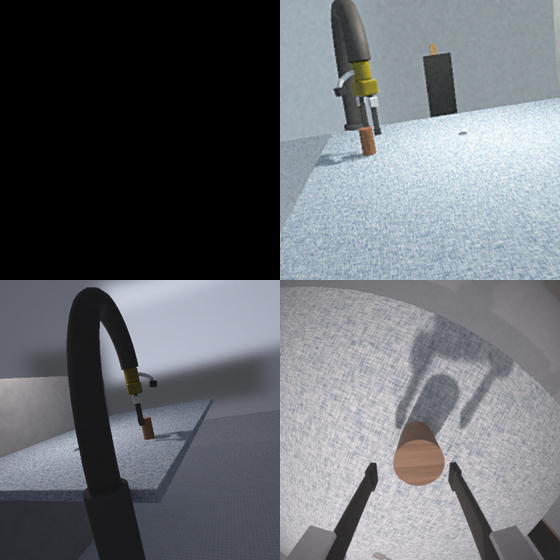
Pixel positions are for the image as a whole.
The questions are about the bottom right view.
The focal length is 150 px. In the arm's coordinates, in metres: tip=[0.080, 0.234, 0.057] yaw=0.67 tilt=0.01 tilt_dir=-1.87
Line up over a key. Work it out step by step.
Key: pixel (379, 556)
Going straight down, the gripper lands at: (413, 450)
Gap right in the image ≈ -0.074 m
Gap up in the image ≈ -0.272 m
Image right, in the arm's axes = (cos(yaw), sin(yaw)) = (cos(0.67), sin(0.67)) = (0.784, 0.621)
Image up, in the arm's axes = (-sin(yaw), cos(yaw)) = (-0.621, 0.784)
Move = gap right × image right + gap up × image up = -0.074 × (0.784, 0.621) + (-0.272) × (-0.621, 0.784) = (0.111, -0.259) m
Target = tip + move = (0.080, 0.234) + (0.111, -0.259) = (0.191, -0.025) m
Distance to move = √(0.111² + (-0.259)²) = 0.282 m
Lined up before the move (within 0.02 m)? 0.282 ≥ 0.02, so no
